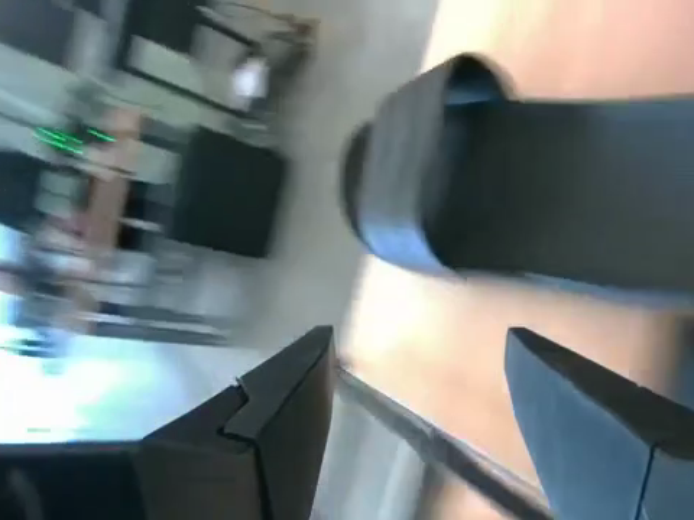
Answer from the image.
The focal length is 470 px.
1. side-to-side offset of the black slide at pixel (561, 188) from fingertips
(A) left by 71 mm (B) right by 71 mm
B
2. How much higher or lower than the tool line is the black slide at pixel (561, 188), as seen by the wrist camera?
Up by 16 mm
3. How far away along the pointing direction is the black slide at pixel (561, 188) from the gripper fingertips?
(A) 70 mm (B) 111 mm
B
